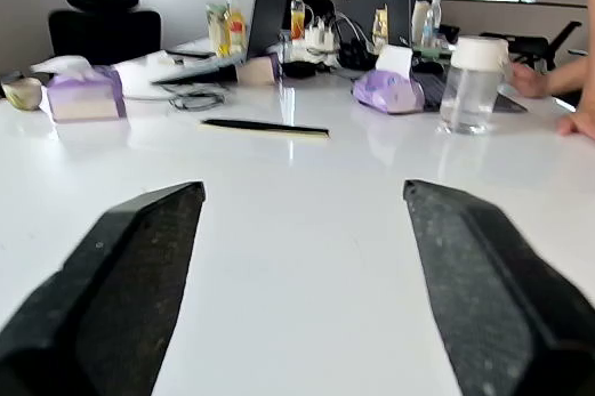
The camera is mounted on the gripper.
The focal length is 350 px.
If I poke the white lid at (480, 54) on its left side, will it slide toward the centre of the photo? no
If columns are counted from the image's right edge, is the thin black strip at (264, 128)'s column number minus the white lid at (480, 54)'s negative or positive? positive
